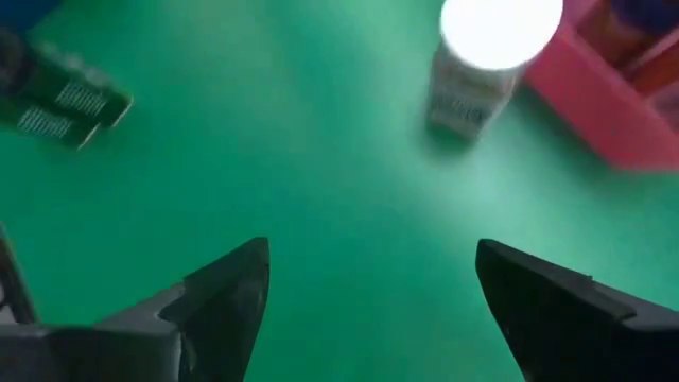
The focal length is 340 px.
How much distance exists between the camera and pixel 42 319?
0.966 feet

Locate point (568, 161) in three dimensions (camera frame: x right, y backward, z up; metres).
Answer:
(0.151, -0.229, 0.021)

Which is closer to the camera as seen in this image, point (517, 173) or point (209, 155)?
point (517, 173)

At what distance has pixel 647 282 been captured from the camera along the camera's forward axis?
0.699 feet

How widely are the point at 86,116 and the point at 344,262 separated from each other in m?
0.239

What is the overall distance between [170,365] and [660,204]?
281 mm

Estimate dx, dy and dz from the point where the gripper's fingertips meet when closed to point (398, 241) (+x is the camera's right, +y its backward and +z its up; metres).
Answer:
(0.029, -0.136, -0.016)

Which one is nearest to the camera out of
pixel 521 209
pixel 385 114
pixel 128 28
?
pixel 521 209

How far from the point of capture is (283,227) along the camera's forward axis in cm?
26.3

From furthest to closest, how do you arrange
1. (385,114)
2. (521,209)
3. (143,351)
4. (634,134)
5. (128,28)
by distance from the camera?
(128,28) → (385,114) → (521,209) → (634,134) → (143,351)

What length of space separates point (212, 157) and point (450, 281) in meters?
0.206

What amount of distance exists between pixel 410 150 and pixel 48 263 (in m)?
0.326

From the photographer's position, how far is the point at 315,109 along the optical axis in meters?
0.268

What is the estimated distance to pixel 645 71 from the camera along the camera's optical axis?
195mm

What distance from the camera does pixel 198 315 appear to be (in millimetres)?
64

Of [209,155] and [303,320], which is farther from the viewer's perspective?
[209,155]

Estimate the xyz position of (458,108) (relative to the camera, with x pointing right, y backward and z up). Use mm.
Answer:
(68, -202, 49)

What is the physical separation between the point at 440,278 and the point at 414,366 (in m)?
0.063

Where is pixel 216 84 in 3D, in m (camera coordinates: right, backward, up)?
(-0.106, -0.287, 0.091)

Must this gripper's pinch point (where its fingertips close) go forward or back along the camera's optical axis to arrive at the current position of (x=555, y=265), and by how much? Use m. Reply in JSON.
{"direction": "back", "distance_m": 0.026}

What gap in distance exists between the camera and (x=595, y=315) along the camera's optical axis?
0.203 feet

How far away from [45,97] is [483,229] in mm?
322

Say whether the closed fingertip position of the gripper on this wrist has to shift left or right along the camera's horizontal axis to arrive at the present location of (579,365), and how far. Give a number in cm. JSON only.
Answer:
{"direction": "right", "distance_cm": 3.5}

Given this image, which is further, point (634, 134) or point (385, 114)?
point (385, 114)

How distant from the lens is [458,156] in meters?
0.243

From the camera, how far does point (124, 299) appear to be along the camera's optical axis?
282 mm

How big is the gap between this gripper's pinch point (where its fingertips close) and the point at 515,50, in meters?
0.100
